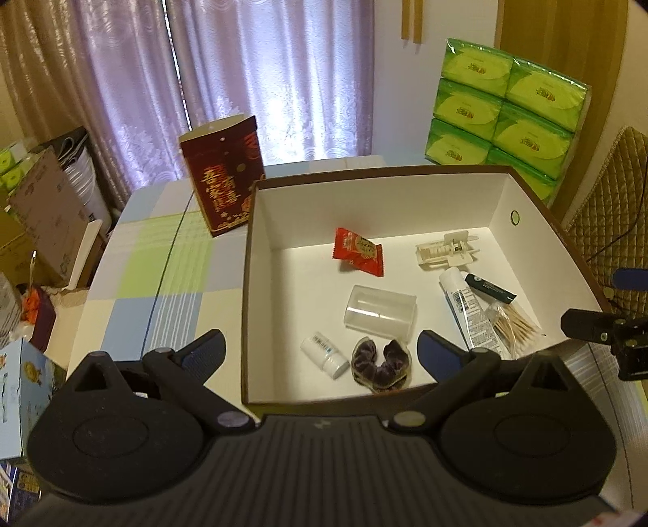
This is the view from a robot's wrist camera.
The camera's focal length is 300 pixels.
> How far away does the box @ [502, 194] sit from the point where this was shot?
Around 36.9 centimeters.
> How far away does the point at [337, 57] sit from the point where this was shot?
Around 106.5 centimeters.
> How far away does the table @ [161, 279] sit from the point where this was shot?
Around 38.9 centimeters.
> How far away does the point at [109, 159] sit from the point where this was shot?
Around 113.4 centimeters.
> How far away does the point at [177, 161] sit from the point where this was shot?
Around 129.9 centimeters.
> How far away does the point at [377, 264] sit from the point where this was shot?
Around 37.7 centimeters.
